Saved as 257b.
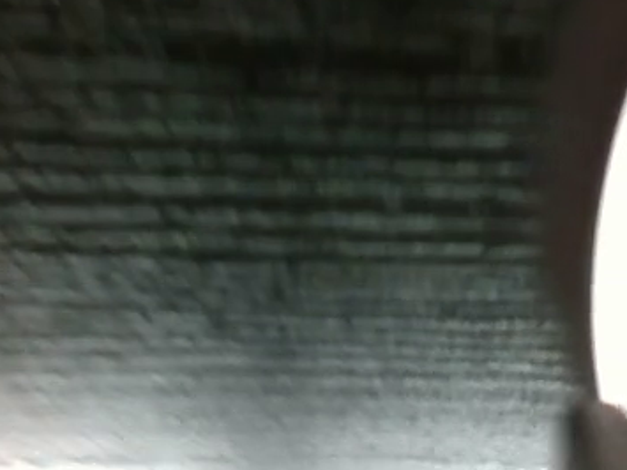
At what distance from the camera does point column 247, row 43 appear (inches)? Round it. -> 7
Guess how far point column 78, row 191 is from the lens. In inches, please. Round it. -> 7
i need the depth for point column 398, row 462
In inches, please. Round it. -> 7
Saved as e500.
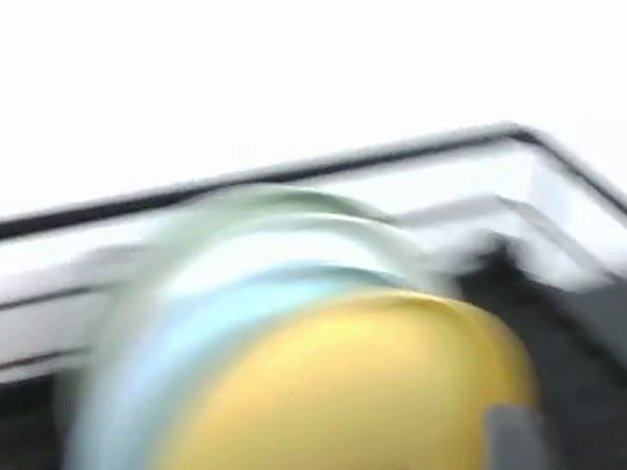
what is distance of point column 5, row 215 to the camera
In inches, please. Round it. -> 24
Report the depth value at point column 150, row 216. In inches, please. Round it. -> 26
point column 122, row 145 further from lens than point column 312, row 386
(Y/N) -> Y.
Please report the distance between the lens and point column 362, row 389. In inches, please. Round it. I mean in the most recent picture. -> 19
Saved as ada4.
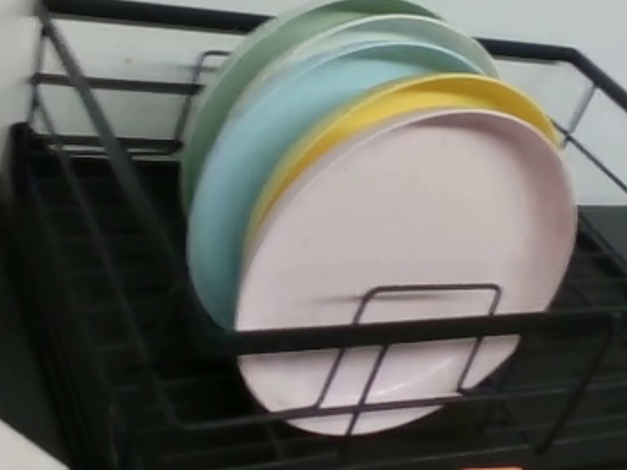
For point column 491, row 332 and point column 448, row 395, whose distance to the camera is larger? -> point column 448, row 395
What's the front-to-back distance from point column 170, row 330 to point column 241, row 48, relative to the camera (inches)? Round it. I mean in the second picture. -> 6
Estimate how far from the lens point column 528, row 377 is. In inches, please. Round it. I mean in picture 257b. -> 7
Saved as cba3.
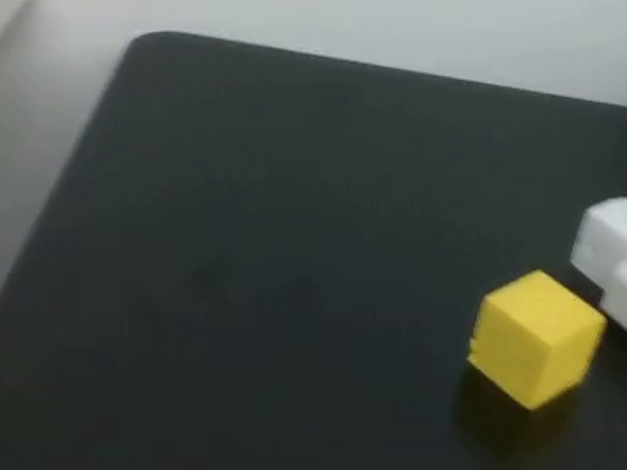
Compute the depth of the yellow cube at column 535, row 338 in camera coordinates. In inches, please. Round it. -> 17
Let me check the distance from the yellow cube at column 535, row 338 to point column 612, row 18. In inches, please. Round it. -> 13
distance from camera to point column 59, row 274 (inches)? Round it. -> 19
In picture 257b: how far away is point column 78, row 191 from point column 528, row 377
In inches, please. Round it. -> 3
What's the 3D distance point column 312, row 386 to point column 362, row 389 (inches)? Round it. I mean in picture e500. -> 1
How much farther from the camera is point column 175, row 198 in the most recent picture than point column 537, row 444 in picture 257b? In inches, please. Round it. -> 14
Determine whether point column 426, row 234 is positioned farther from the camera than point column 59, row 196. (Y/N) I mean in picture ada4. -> N.
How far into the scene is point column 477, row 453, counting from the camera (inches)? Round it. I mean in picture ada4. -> 24
